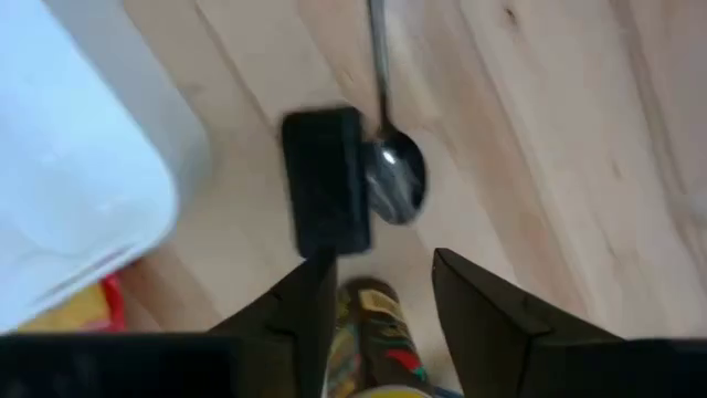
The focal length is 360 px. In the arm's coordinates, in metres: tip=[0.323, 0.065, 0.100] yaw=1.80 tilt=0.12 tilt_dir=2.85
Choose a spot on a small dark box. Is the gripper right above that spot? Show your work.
Small dark box: at (326, 194)
Where the gripper would land: (376, 227)
Offset right in the picture ≈ -0.019 m
Offset up in the picture ≈ 0.015 m
Picture right, in the arm's axes = (cos(yaw), sin(yaw)) = (cos(1.80), sin(1.80)) = (-0.227, 0.974)
Picture up, in the arm's axes = (-sin(yaw), cos(yaw)) = (-0.974, -0.227)
Move = offset right × picture right + offset up × picture up = -0.019 × (-0.227, 0.974) + 0.015 × (-0.974, -0.227) = (-0.010, -0.022) m
Target = tip + move = (0.323, 0.065) + (-0.010, -0.022) = (0.313, 0.043) m
Length of the move = √((-0.010)² + (-0.022)²) = 0.024 m
Lined up (within 0.02 m)? 0.024 ≥ 0.02, so no
